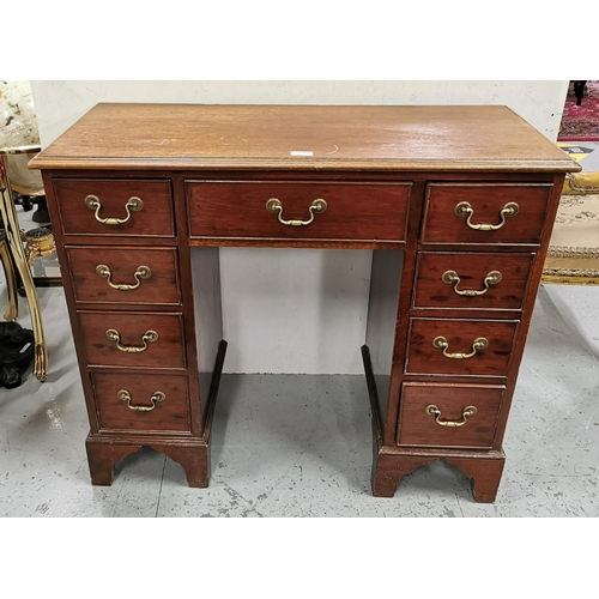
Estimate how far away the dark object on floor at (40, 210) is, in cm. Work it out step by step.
Endpoints: (36, 197), (42, 224)
Actual size ≈ 14.6 cm
Size in the image = √((42 - 36)² + (224 - 197)²) = 28 px
Focal length ≈ 600 px
Depth = focal length · actual size / size in the image = 600 · 14.6 / 28 = 312.9 cm
